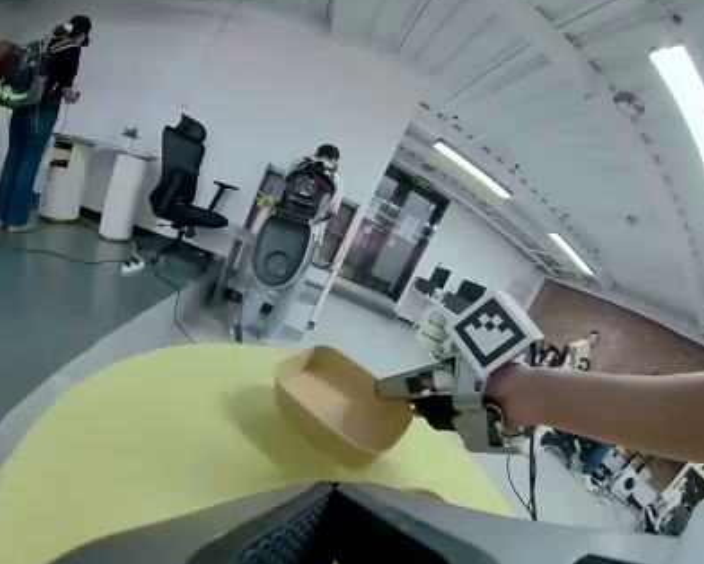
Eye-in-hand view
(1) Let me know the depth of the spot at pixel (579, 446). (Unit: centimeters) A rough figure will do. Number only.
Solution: 247
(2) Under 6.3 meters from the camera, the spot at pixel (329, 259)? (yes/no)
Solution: Yes
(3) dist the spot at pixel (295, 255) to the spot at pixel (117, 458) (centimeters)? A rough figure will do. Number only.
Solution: 160
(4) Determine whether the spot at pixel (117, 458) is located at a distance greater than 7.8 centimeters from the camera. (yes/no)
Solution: Yes
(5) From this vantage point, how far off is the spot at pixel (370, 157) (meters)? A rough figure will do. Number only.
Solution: 2.49
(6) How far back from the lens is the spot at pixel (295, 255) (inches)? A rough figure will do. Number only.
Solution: 67
